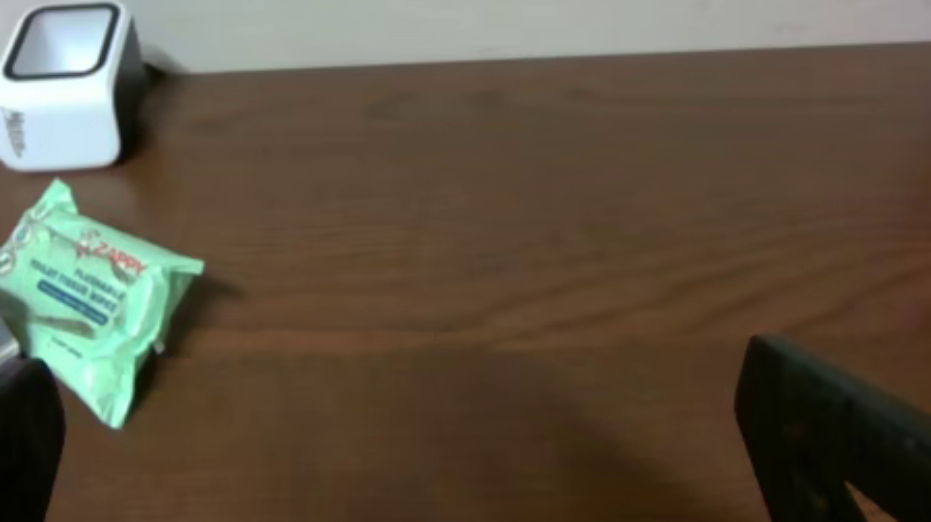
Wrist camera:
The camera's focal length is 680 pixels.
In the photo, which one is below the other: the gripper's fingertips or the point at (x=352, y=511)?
The point at (x=352, y=511) appears below the gripper's fingertips in the photo.
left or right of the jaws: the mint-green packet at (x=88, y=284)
The answer is left.
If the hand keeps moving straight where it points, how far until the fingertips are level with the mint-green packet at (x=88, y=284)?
187mm along the approach axis.
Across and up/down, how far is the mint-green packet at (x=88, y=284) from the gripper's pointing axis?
Move the gripper 138mm to the left and 108mm down.
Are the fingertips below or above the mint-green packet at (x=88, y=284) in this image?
In the image, the fingertips are below the mint-green packet at (x=88, y=284).
